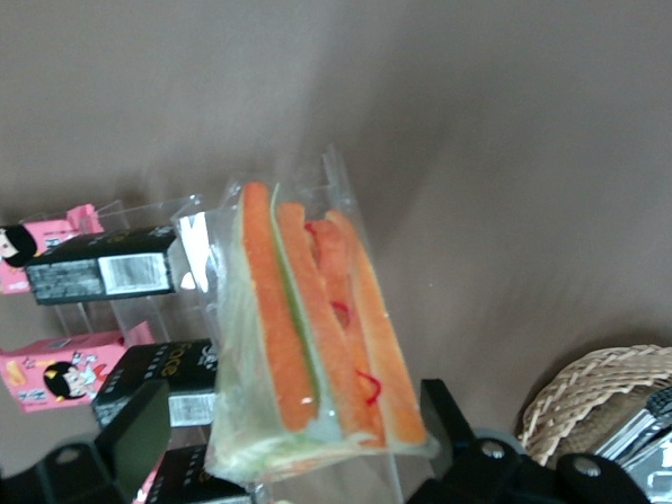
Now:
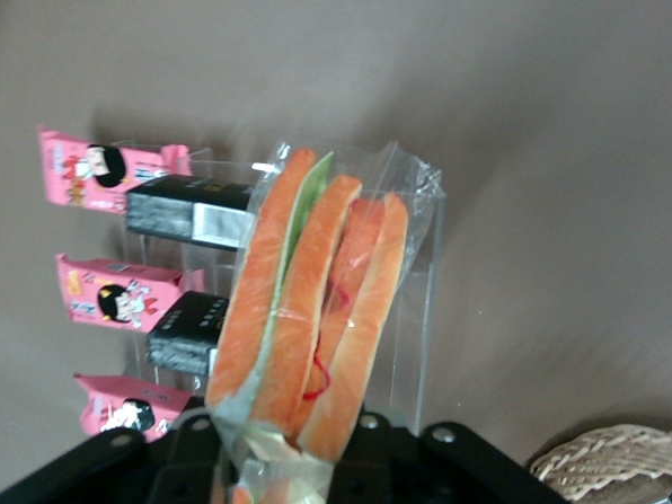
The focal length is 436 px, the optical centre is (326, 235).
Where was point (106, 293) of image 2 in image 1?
[52, 374]
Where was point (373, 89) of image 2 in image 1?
[264, 100]
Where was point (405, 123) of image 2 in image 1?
[304, 125]
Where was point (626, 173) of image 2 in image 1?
[522, 117]
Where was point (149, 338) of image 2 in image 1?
[94, 407]
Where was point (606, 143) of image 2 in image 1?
[495, 94]
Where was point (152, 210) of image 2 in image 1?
[57, 277]
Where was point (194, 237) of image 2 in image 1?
[108, 292]
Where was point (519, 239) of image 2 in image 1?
[445, 205]
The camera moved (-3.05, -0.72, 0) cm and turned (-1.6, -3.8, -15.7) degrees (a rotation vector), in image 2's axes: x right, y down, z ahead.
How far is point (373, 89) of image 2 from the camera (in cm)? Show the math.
In image 1: (264, 100)
Lens distortion: small
Corrected for the turn = (264, 100) rotated by (1.6, 3.8, 15.7) degrees = (333, 79)
Disparity in x = 333 − 373 = -40 px
Pixels from centre = 333 − 326 = 7 px
Depth = (focal length × move right − pixels from centre × move ahead) / disparity = (436 × (-3.05) − 7 × 0) / (-40) = (-1329.8 − 0) / (-40) = -1329.8 / (-40) = 33.2 cm
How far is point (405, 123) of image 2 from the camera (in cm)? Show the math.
In image 1: (304, 125)
Lens distortion: small
Corrected for the turn = (304, 125) rotated by (1.6, 3.8, 15.7) degrees = (365, 114)
Disparity in x = 365 − 405 = -40 px
Pixels from centre = 365 − 326 = 39 px
Depth = (focal length × move right − pixels from centre × move ahead) / disparity = (436 × (-3.05) − 39 × 0) / (-40) = (-1329.8 − 0) / (-40) = -1329.8 / (-40) = 33.2 cm
